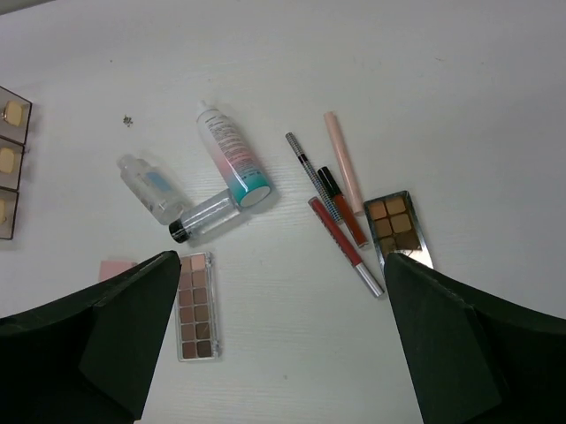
Q: By how much, and which way, is the pale pink stick located at column 352, row 189 off to the side of the gripper?
(A) right: 8 centimeters
(B) left: 8 centimeters
A: A
Q: How far away is the eyeshadow palette located at column 392, row 216 from the hand's fingertips?
(A) 103 centimeters
(B) 52 centimeters
(C) 26 centimeters
A: C
Q: does the bottle located at column 234, row 161 fall within 70 centimeters of gripper tips
(A) Yes
(B) No
A: A
Q: How far forward along the approach axis does the pale pink stick located at column 352, row 189 sit relative to the gripper's fingertips?
(A) 20 centimeters
(B) 9 centimeters
(C) 4 centimeters
A: A
